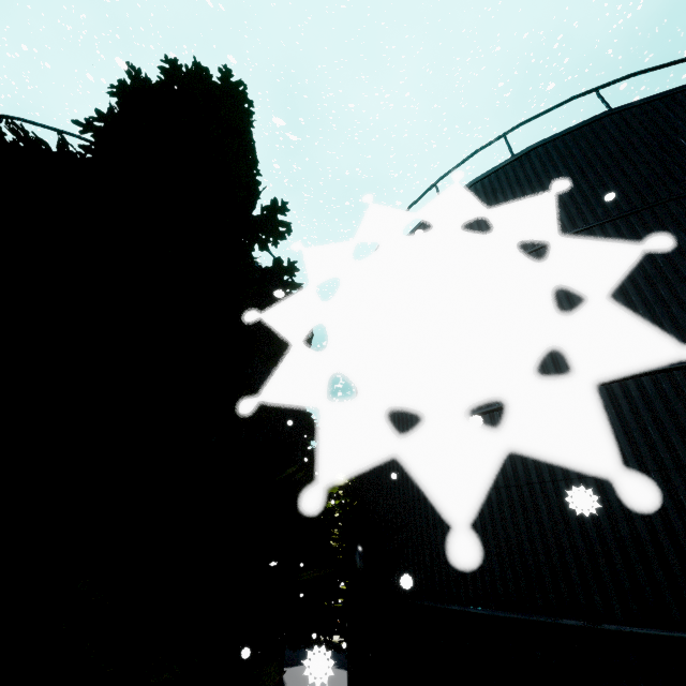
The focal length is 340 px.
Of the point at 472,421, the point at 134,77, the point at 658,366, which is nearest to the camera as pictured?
the point at 472,421

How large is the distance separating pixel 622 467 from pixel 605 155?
21.0 ft

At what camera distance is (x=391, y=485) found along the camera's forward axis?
26.8ft

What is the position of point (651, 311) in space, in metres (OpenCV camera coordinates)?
(4.88, -0.50, 5.43)

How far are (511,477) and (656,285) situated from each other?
3.91m

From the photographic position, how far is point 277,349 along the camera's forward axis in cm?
452

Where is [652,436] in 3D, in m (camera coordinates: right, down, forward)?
(4.28, 1.30, 4.75)

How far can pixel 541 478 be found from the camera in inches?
213

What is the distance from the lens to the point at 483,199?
866 cm

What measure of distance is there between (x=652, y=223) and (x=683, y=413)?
3484 mm

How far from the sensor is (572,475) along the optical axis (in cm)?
512

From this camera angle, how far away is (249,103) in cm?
549

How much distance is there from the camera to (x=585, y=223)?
6719 millimetres

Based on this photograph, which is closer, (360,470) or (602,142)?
(602,142)

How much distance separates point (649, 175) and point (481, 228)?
10.1 ft

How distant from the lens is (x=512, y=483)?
5.68 meters

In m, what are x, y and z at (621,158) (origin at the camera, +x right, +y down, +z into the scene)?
(5.68, -3.78, 7.01)

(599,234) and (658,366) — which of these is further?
(599,234)

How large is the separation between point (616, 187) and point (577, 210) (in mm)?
780

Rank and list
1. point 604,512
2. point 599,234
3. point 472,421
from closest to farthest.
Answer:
point 472,421 < point 604,512 < point 599,234

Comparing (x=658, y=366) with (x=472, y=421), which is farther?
(x=658, y=366)

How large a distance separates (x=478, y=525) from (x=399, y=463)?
8.08 ft

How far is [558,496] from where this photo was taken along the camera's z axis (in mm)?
5141
